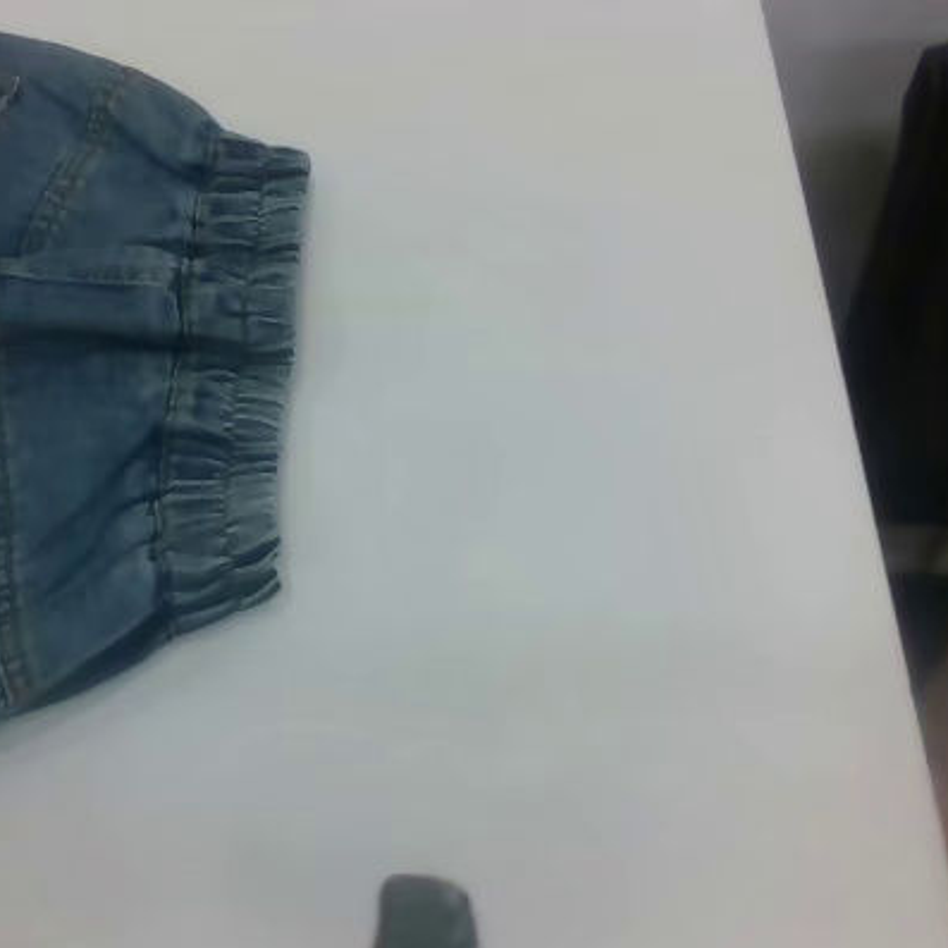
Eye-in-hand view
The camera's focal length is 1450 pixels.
Quick check: width of the puckered elastic waistband at x=216, y=555 in mm? A rough figure will do. Return JSON.

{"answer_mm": 40}

Quick one: depth of the puckered elastic waistband at x=216, y=555 in mm? A rough figure will do. Return JSON.

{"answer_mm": 488}

